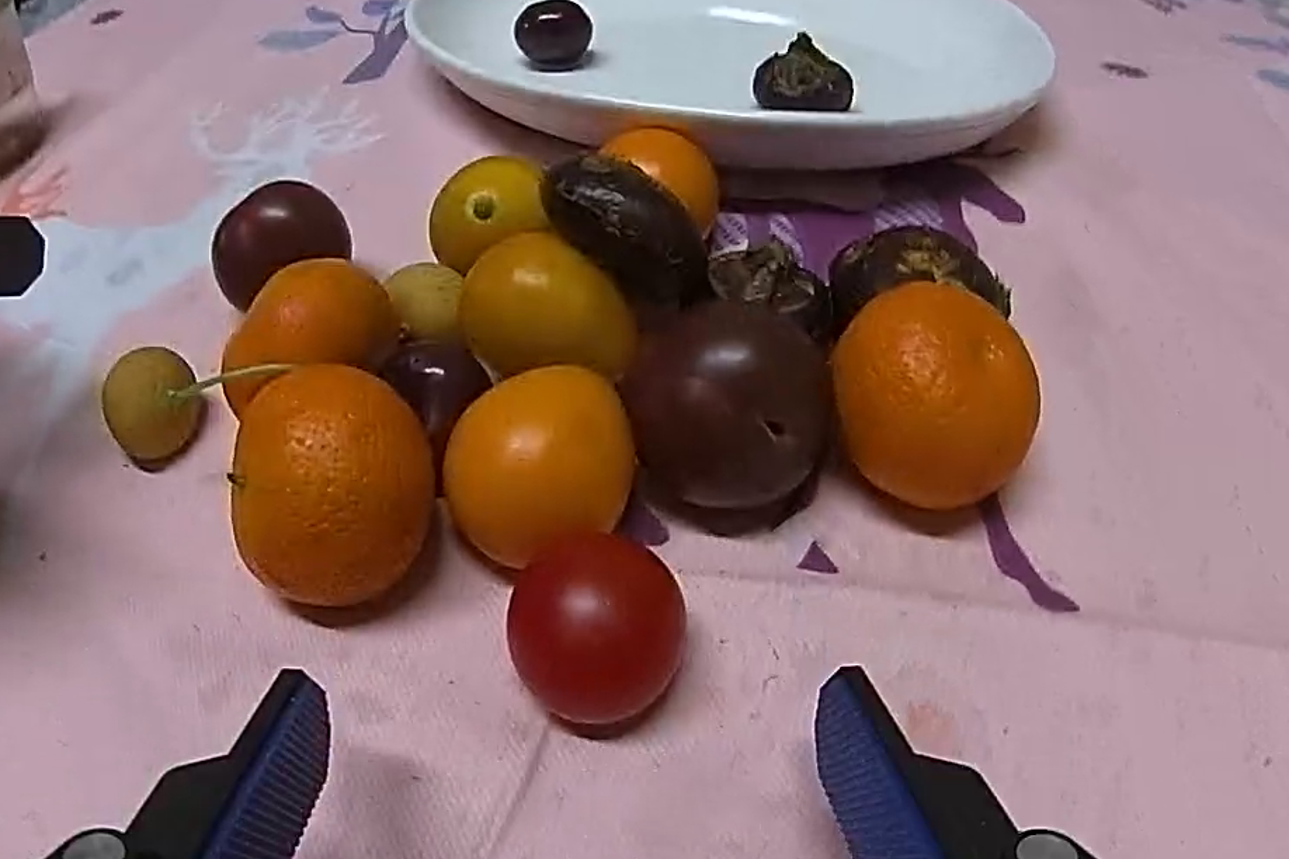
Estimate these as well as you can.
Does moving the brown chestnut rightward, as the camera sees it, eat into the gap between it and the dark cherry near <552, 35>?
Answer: no
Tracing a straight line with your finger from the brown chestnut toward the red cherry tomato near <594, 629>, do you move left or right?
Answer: left
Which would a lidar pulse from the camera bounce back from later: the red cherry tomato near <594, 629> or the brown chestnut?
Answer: the brown chestnut
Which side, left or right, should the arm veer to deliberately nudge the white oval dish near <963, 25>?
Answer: right
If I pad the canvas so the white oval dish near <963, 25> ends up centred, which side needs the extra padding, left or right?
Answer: right
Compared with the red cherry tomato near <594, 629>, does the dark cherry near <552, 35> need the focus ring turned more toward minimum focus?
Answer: no
